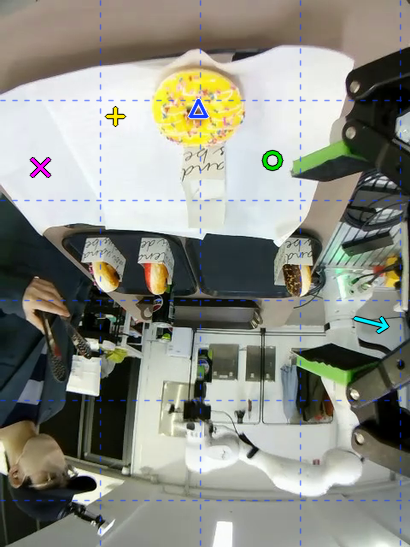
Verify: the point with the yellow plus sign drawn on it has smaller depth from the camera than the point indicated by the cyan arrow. Yes.
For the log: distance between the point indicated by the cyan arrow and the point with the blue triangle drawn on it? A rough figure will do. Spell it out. Three hundred sixty-nine centimetres.
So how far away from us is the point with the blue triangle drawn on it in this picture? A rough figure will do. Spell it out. Twenty-nine centimetres.
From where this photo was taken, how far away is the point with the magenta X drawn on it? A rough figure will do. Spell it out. Thirty-nine centimetres.
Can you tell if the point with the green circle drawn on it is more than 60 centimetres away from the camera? No.
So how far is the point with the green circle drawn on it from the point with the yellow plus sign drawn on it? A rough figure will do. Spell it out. Twenty centimetres.
